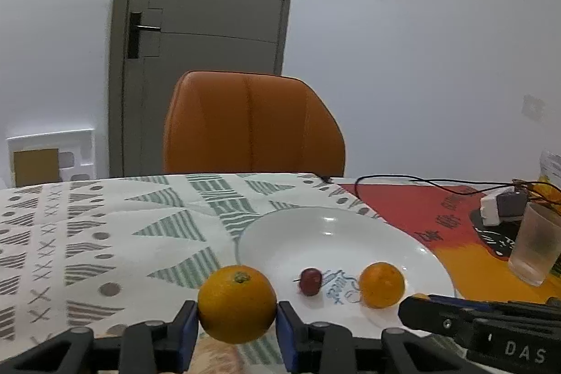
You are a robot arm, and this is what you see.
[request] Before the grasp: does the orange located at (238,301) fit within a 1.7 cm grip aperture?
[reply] No.
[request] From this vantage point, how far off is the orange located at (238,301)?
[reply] 13.8 cm.
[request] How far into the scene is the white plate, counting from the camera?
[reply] 36.1 cm.
